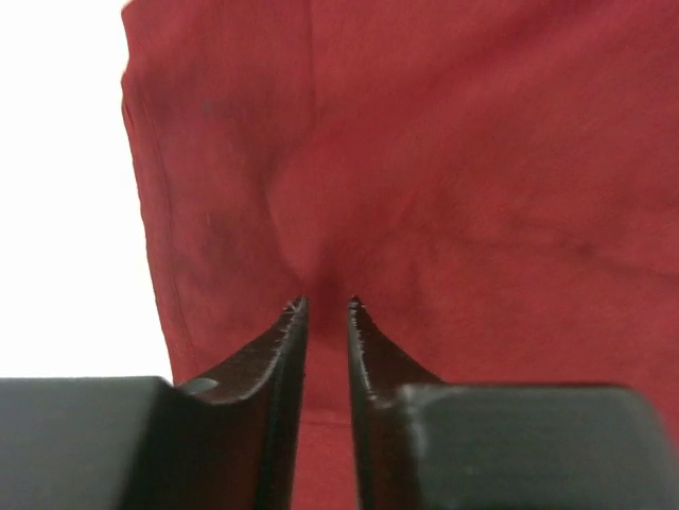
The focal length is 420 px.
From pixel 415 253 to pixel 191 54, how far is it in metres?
0.106

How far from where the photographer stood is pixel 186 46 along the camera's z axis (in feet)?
0.458

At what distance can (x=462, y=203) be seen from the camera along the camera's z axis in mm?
152

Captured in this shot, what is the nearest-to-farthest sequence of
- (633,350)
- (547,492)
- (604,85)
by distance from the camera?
(547,492) < (604,85) < (633,350)

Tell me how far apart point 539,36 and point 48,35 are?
16.8 cm

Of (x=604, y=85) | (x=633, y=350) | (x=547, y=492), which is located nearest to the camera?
(x=547, y=492)

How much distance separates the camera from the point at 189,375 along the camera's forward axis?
181 mm

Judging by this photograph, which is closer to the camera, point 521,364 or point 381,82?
point 381,82

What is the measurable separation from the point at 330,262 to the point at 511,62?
94mm

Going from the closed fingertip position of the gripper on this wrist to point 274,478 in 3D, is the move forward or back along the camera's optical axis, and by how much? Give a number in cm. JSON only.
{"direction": "back", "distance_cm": 8.8}

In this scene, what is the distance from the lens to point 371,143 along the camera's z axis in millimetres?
146

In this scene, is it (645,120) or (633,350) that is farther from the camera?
(633,350)

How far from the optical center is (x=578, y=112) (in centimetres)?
13.9

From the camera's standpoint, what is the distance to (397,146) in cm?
14.6

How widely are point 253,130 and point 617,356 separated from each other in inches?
6.67

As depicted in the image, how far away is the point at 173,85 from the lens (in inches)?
5.63

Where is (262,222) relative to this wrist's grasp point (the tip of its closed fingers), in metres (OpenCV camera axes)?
(-0.024, -0.038, 0.009)

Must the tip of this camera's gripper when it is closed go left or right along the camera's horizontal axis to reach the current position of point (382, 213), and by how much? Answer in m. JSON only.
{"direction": "right", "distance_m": 0.022}

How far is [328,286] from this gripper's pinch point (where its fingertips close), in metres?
0.021

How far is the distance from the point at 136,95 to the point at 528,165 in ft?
0.463

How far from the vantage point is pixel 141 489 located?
0.029 m

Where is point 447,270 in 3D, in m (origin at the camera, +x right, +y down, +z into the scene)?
(0.039, 0.005, 0.161)

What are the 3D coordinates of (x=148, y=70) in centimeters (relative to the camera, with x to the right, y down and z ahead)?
(-6.9, -6.5, 14.2)

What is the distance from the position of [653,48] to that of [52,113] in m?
0.209

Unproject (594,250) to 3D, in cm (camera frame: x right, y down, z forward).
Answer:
(9.4, -0.3, 15.5)

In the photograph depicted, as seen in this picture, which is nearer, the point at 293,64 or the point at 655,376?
the point at 293,64

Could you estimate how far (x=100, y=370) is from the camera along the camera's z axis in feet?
0.607
